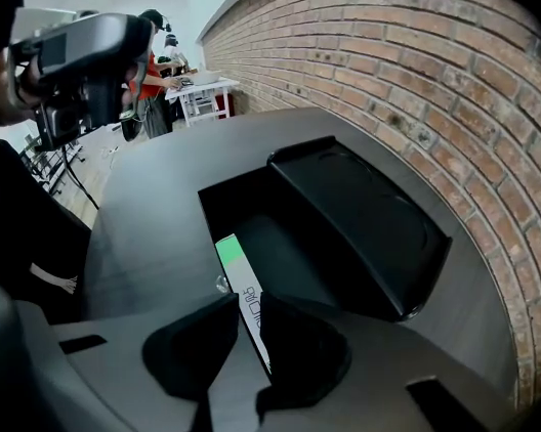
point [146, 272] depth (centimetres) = 17.2
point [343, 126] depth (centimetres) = 47.9
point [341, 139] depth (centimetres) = 41.5
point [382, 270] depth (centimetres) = 13.3
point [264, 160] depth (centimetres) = 33.1
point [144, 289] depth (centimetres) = 15.9
